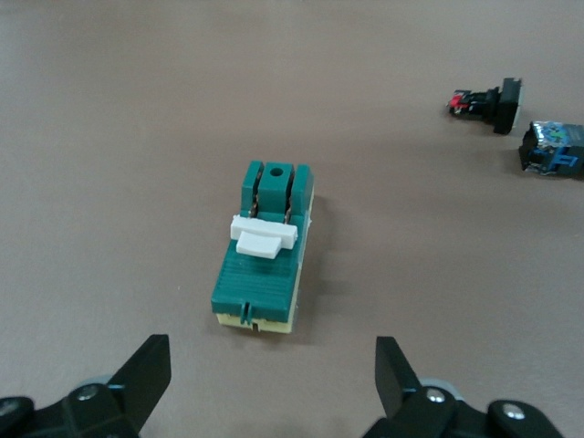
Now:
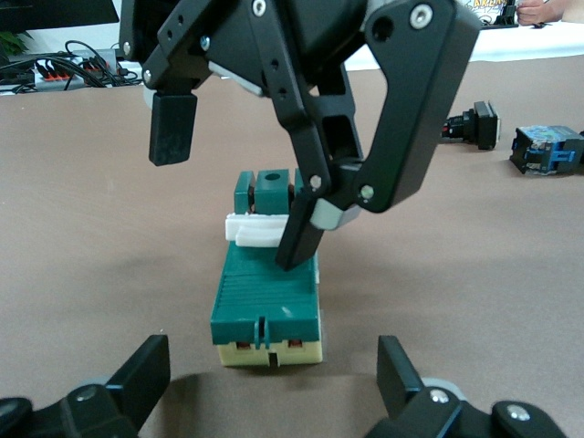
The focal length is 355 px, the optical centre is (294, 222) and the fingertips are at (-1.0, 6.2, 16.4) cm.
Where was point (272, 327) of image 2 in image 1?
[254, 310]
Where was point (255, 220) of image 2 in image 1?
[253, 227]
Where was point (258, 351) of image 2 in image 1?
[245, 321]
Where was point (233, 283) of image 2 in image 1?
[231, 269]
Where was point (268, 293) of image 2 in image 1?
[256, 282]
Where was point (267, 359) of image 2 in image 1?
[251, 326]
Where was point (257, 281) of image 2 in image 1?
[249, 270]
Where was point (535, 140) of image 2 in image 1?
[542, 140]
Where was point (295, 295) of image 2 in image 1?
[275, 287]
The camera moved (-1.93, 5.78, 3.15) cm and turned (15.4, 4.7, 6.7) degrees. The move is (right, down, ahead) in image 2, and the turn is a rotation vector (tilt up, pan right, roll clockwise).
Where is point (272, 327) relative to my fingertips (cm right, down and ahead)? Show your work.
In image 1: (254, 310)
Lens distortion: small
Corrected for the turn = (254, 310) rotated by (-15.4, -4.7, -6.7) degrees = (236, 430)
Disparity in y = 430 - 327 = 103 px
Pixels from centre = 430 - 222 = 208 px
Depth = (focal length * move down - pixels from centre * move ahead) / disparity = (355 * 5.78 - 208 * 3.15) / 103 = (2051.9 - 655.2) / 103 = 1396.7 / 103 = 13.6 cm
Right of the camera = (x - centre x) * depth / focal length = (272 - 294) * 13.6 / 355 = -0.8 cm
Down from the camera = (y - centre y) * depth / focal length = (327 - 222) * 13.6 / 355 = 4.0 cm
Offset = (right, down, depth) - fingertips = (-0.8, 4.0, 13.6) - (-1.0, 6.2, 16.4) = (0.2, -2.2, -2.8) cm
Between the fingers? no
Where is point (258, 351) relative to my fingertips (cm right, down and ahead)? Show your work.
In image 1: (245, 321)
Lens distortion: small
Corrected for the turn = (245, 321) rotated by (-15.4, -4.7, -6.7) degrees = (226, 445)
Disparity in y = 445 - 351 = 94 px
Pixels from centre = 445 - 222 = 223 px
Depth = (focal length * move down - pixels from centre * move ahead) / disparity = (355 * 5.78 - 223 * 3.15) / 94 = (2051.9 - 702.45) / 94 = 1349.45 / 94 = 14.4 cm
Right of the camera = (x - centre x) * depth / focal length = (258 - 294) * 14.4 / 355 = -1.5 cm
Down from the camera = (y - centre y) * depth / focal length = (351 - 222) * 14.4 / 355 = 5.2 cm
Offset = (right, down, depth) - fingertips = (-1.5, 5.2, 14.4) - (-1.0, 6.2, 16.4) = (-0.5, -1.0, -2.0) cm
Between the fingers? maybe
